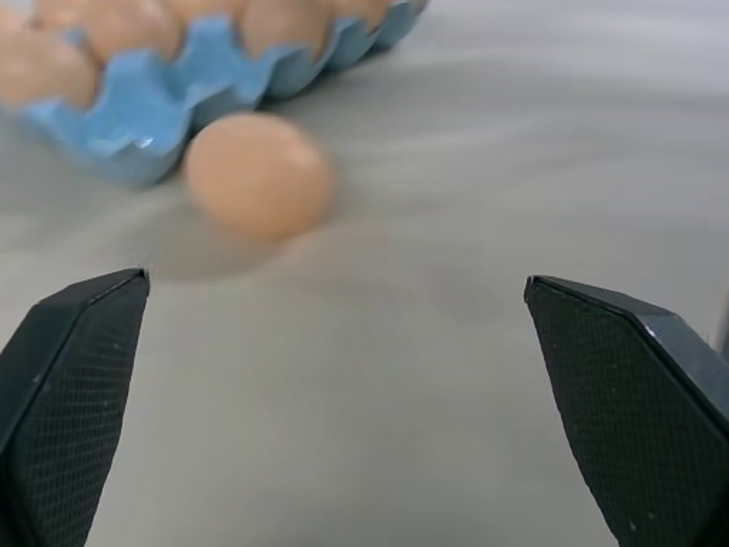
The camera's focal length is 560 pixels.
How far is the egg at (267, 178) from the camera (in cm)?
18.7
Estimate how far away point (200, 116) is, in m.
0.217
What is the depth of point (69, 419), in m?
0.068
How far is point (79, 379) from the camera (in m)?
0.070
